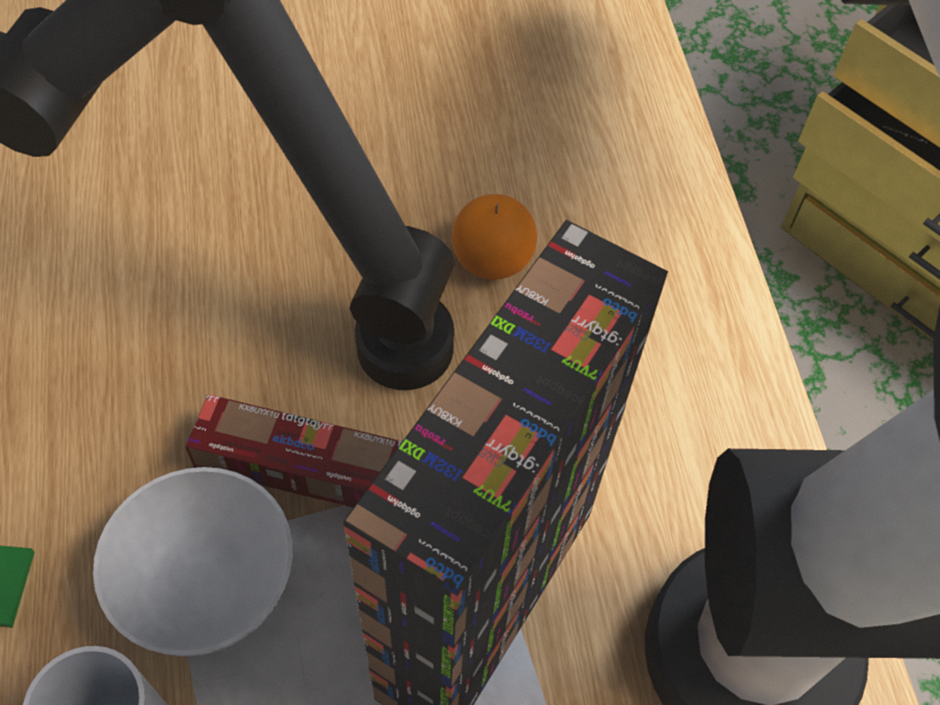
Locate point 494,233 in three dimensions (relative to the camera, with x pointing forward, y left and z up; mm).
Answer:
(869, -19, 92)

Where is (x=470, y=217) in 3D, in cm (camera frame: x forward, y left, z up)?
(87.8, 0.0, 10.6)

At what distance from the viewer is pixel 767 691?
69.2 centimetres

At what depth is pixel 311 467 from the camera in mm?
786

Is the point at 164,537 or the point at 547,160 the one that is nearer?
the point at 164,537

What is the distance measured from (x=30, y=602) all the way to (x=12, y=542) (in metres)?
0.05

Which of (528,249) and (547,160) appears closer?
(528,249)

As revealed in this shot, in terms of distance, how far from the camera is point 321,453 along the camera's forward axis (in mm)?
792

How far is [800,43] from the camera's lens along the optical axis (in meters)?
2.30

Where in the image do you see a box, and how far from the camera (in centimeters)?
[498, 473], 48.8 centimeters

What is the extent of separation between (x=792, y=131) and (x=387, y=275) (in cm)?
161.8

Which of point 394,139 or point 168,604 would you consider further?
point 394,139

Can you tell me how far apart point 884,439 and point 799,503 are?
102mm

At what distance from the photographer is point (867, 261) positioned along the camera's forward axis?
6.307 ft

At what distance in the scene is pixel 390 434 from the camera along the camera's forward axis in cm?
84.4

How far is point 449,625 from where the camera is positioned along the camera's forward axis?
50.6 centimetres

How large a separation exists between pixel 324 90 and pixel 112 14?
0.13 metres

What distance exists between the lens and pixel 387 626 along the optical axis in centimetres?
57.1
